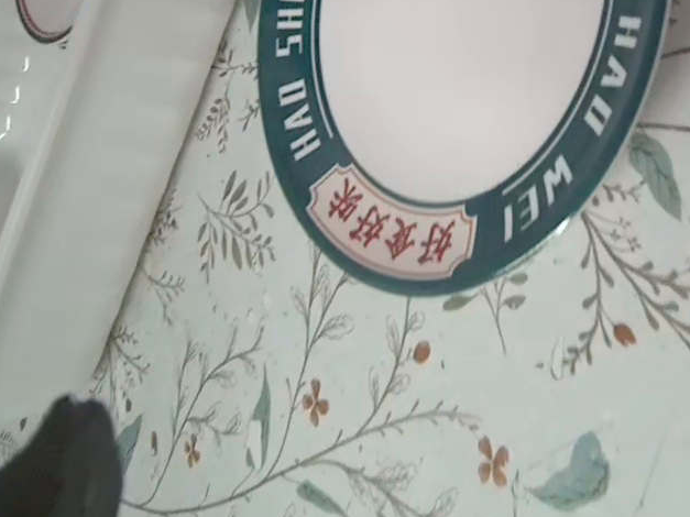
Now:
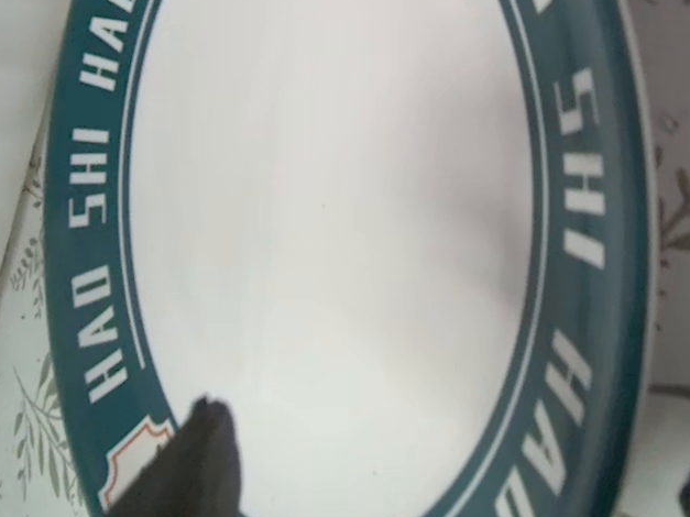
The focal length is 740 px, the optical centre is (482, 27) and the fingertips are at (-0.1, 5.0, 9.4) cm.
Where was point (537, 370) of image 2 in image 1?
[610, 40]
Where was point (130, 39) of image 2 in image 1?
out of view
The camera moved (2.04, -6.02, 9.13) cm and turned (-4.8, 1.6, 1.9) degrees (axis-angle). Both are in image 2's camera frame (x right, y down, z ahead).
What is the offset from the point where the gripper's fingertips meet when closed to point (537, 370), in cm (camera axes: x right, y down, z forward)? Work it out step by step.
Match in image 1: (610, 40)
Lens distortion: small
Corrected for the turn = (610, 40) rotated by (4.8, -1.6, -1.9) degrees = (588, -26)
Shift in y = -26 − 370 = -396 px
Pixels from centre = -26 − 27 = -53 px
Depth = (focal length × move down − pixels from centre × move ahead) ÷ shift = (740 × (-6.02) − (-53) × 9.13) ÷ (-396) = (-4454.8 − (-483.89)) ÷ (-396) = -3970.91 ÷ (-396) = 10.0 cm
Right of the camera ≈ 0.8 cm
Down from the camera ≈ 4.4 cm
Offset = (right, down, depth) − fingertips = (0.8, 4.4, 10.0) − (-0.1, 5.0, 9.4) = (0.9, -0.6, 0.6) cm
Between the fingers? maybe
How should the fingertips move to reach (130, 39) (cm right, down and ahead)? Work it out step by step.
Match in image 1: out of view, so can't triangulate
Depth by eye ≈ 19.5 cm
Right of the camera = (x − centre x) × depth ÷ focal length = (130 − 482) × 19.5 ÷ 740 = -9.3 cm
Down from the camera = (y − centre y) × depth ÷ focal length = (39 − 27) × 19.5 ÷ 740 = 0.3 cm
Offset = (right, down, depth) − fingertips = (-9.3, 0.3, 19.5) − (-0.1, 5.0, 9.4) = (-9.2, -4.7, 10.1) cm
Between the fingers? no
